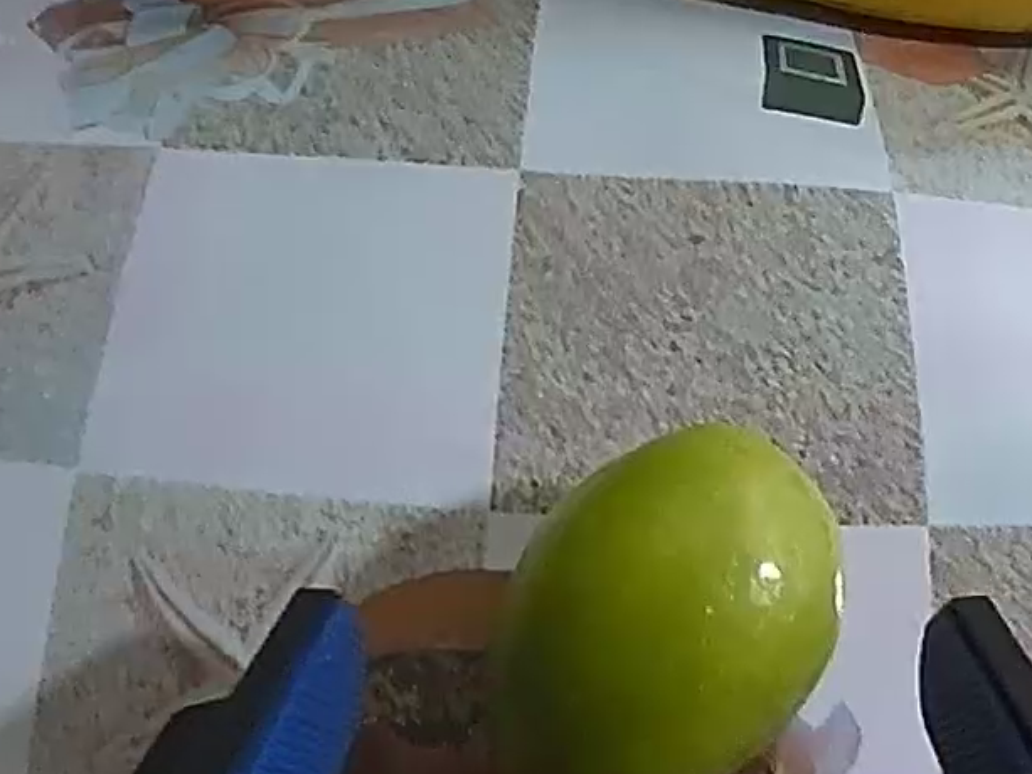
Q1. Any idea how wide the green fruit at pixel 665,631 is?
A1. 0.048 m

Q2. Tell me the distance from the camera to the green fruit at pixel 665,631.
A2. 0.111 m

